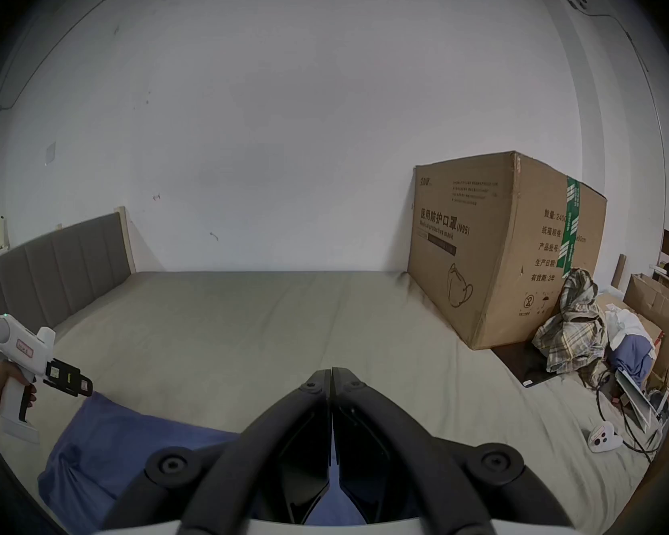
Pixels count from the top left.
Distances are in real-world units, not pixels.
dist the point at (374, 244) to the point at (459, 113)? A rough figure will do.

About 776 millimeters

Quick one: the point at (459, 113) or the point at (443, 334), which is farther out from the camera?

The point at (459, 113)

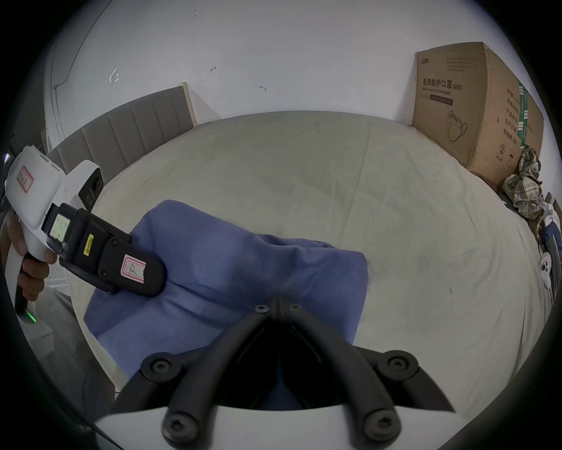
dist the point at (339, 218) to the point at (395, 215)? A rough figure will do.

About 78 millimeters

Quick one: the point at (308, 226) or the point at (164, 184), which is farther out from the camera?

The point at (164, 184)

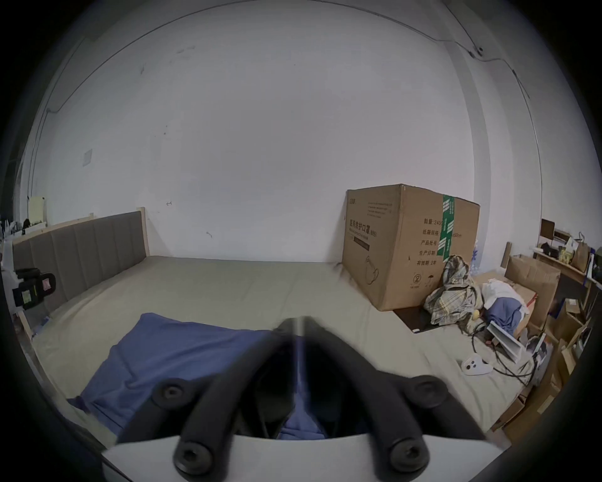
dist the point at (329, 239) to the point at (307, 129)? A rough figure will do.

About 756 millimeters

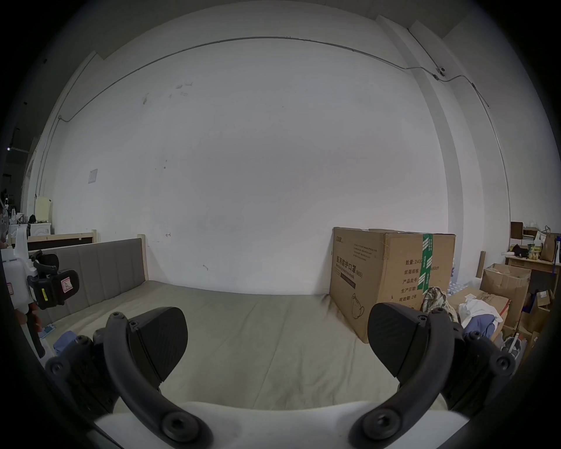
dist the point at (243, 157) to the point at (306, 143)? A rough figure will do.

About 473 millimeters

